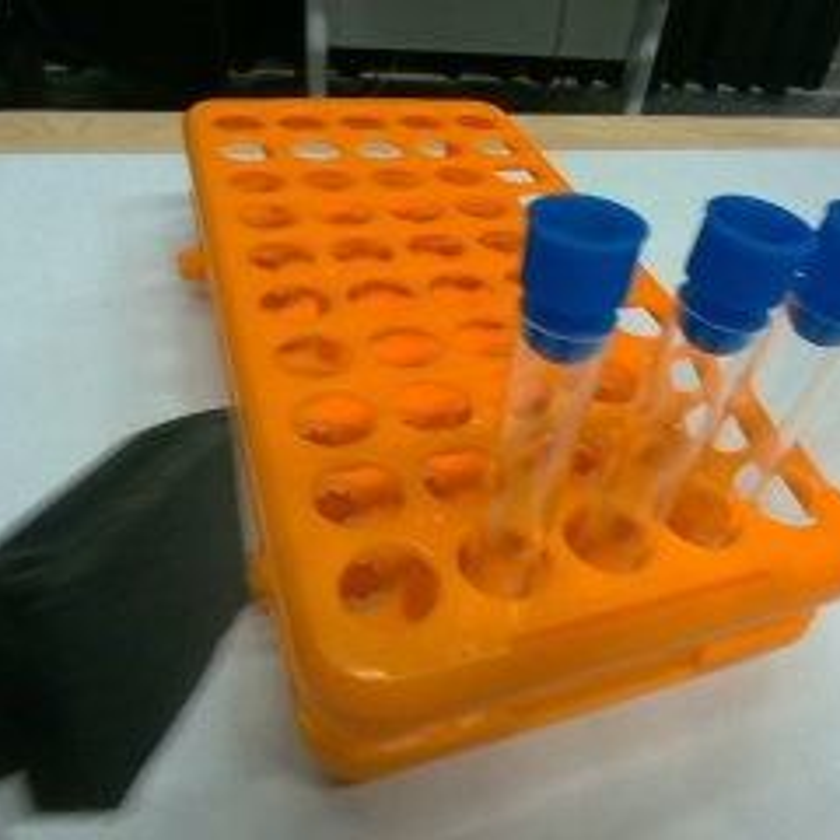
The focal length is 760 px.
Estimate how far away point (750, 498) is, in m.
0.160
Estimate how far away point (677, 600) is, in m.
0.148
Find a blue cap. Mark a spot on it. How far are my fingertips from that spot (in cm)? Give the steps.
Where the fingertips would meet: at (569, 471), depth ≈ 11.4 cm
Blue cap: at (754, 246), depth ≈ 10.1 cm
Forward = object depth - fingertip depth = 10.1 - 11.4 = -1.3 cm
Right of the fingertips ≈ 2.4 cm
Down from the fingertips ≈ -3.1 cm
Total distance = √(forward² + right² + down²) = √((-1.3)² + 2.4² + (-3.1)²) = 4.1 cm
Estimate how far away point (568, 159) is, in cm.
40.4
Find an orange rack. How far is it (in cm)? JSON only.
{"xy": [362, 197], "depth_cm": 24.3}
